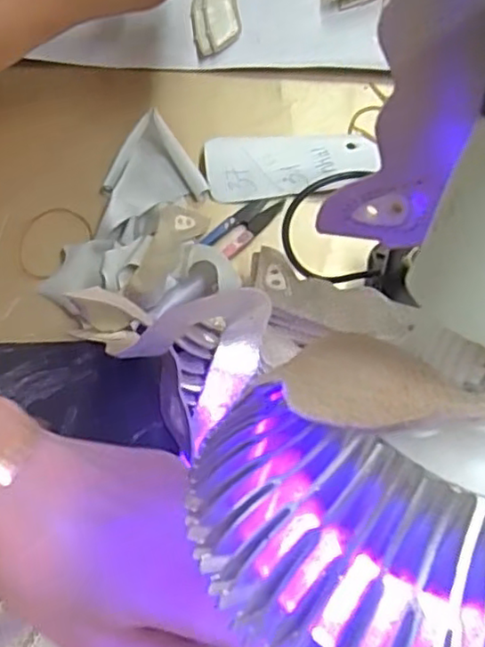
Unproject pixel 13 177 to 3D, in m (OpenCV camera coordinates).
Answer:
(-0.147, -0.094, 0.390)

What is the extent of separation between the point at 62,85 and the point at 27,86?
0.025m

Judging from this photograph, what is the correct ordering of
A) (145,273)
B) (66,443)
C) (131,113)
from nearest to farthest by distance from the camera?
(66,443)
(145,273)
(131,113)

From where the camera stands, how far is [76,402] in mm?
321

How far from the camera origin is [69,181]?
39.2 cm

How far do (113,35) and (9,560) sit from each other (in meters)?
0.364

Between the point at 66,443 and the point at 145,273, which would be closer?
the point at 66,443

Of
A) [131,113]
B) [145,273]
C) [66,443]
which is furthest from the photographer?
[131,113]

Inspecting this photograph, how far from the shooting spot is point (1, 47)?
352 millimetres

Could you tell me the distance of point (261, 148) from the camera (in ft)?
1.296

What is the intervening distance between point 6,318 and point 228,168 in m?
0.161

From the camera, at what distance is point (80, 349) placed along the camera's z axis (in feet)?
1.069

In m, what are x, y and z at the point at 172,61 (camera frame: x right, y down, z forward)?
(-0.049, -0.185, 0.433)

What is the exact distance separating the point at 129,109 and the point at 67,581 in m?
0.301

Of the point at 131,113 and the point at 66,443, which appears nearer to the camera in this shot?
the point at 66,443

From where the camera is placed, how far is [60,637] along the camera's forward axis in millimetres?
225

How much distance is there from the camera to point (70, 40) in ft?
1.424

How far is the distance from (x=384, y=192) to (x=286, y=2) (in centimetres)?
35.9

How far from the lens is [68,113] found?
413 mm

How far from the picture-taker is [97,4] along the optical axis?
0.361 m

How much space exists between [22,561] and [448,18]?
0.199 meters

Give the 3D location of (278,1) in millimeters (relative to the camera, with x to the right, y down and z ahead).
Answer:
(27, -240, 460)
